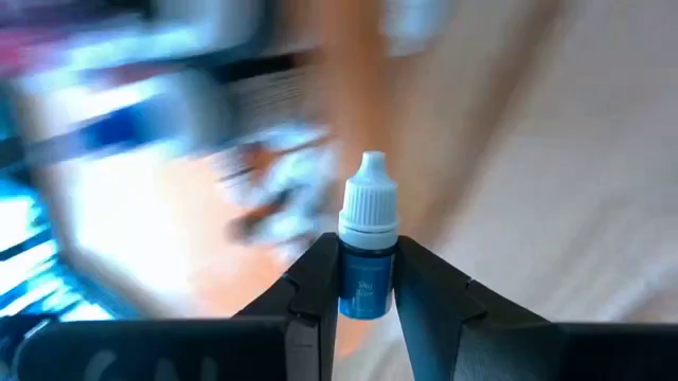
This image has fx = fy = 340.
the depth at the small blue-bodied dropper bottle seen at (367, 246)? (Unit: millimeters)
92 mm
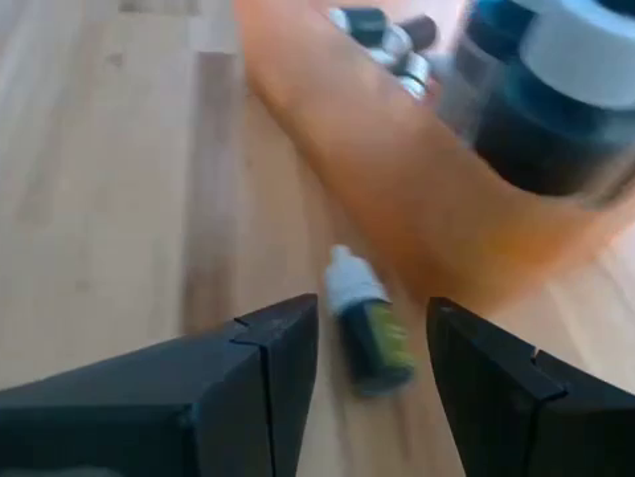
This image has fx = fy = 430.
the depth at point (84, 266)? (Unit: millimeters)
150 mm
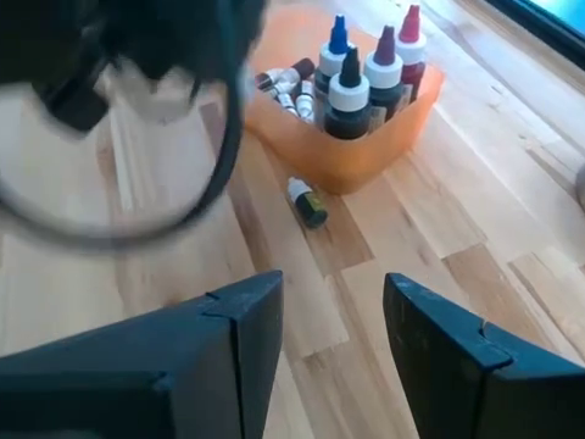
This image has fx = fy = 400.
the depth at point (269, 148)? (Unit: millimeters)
370 mm
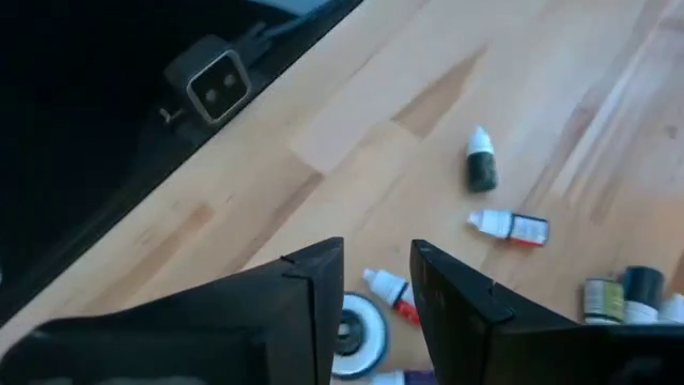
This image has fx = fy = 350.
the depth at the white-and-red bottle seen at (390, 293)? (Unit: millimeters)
210 mm
